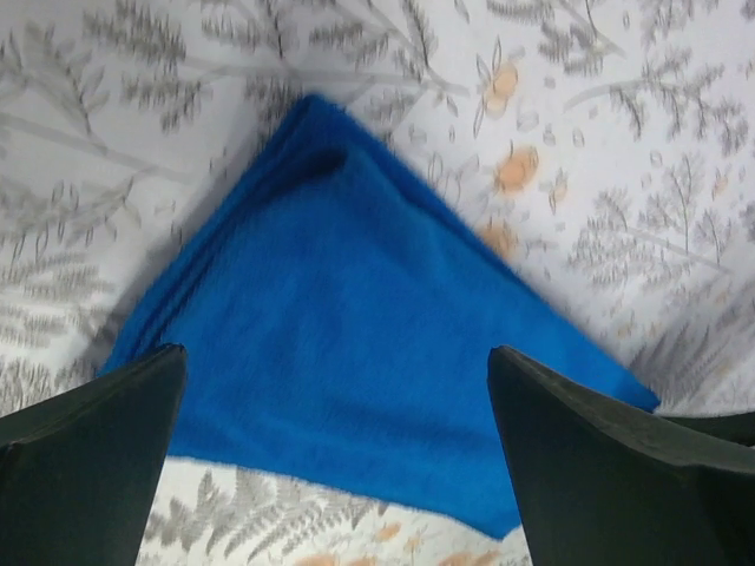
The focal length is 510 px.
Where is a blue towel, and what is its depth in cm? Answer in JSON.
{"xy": [340, 303], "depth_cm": 20.1}
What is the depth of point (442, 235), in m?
0.20
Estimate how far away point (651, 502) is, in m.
0.07
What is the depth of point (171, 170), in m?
0.15
